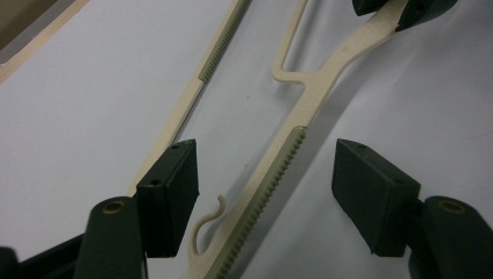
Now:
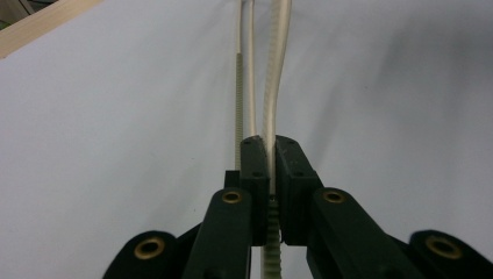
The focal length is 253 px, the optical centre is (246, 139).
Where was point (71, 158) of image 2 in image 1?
[122, 102]
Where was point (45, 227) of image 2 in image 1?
[97, 174]
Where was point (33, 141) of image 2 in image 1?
[92, 87]
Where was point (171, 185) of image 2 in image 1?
[221, 128]
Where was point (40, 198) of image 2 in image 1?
[94, 144]
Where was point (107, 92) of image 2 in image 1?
[158, 27]
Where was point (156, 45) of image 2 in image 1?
out of view
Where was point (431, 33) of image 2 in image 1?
out of view
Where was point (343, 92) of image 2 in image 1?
out of view
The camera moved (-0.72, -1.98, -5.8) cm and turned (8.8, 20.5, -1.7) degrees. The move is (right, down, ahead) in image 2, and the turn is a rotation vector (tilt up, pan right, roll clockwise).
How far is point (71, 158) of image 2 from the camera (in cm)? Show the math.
Same point in image 1: (122, 102)
Lens distortion: small
With the camera's turn undone = (122, 102) rotated by (-8.8, -20.5, 1.7) degrees = (-17, 130)
Parallax in x = -17 - 71 = -88 px
Pixels from centre = -17 - 246 = -263 px
Depth = (focal length * move right - pixels from centre * move ahead) / parallax = (253 * (-0.72) - (-263) * (-5.8)) / (-88) = (-182.16 - 1525.4) / (-88) = -1707.56 / (-88) = 19.4 cm
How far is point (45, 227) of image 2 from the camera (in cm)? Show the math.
Same point in image 1: (97, 174)
Lens distortion: small
With the camera's turn undone = (97, 174) rotated by (-8.8, -20.5, 1.7) degrees = (-80, 229)
Parallax in x = -80 - 45 = -125 px
Pixels from centre = -80 - 246 = -326 px
Depth = (focal length * move right - pixels from centre * move ahead) / parallax = (253 * (-0.72) - (-326) * (-5.8)) / (-125) = (-182.16 - 1890.8) / (-125) = -2072.96 / (-125) = 16.6 cm
